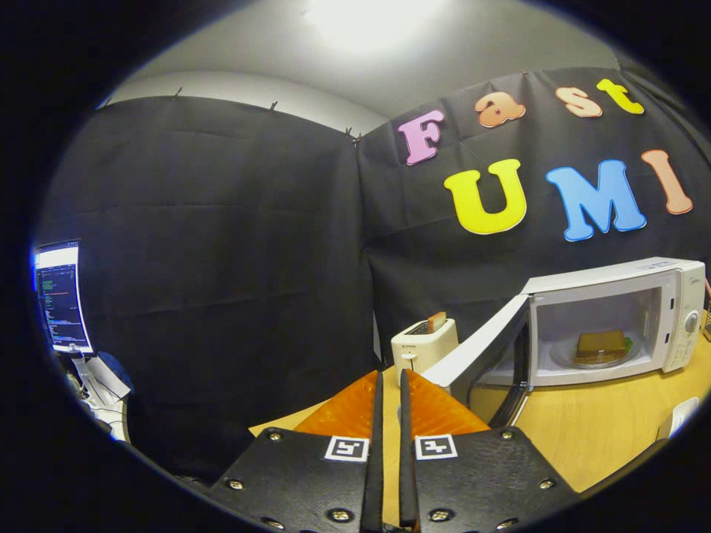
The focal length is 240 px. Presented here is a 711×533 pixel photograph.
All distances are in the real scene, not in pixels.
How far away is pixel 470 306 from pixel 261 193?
0.943 metres

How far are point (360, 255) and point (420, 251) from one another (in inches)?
11.08

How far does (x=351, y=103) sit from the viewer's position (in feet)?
6.268

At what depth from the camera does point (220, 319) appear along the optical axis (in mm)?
703

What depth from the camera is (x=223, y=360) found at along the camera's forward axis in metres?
0.673

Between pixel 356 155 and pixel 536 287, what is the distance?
3.963 ft

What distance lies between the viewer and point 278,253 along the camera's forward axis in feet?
2.899

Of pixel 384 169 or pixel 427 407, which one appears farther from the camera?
pixel 384 169

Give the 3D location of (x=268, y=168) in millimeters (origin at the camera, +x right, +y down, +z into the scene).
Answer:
(-374, -463, 893)

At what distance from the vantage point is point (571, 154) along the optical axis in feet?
1.679

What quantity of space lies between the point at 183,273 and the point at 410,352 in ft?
2.370

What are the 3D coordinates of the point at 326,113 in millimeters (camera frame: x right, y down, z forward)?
(-307, -1474, 1672)

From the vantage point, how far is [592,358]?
296 mm

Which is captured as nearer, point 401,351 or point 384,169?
point 401,351

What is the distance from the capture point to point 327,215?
1051 millimetres

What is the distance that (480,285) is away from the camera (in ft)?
2.654

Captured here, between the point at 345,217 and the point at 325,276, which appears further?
the point at 345,217
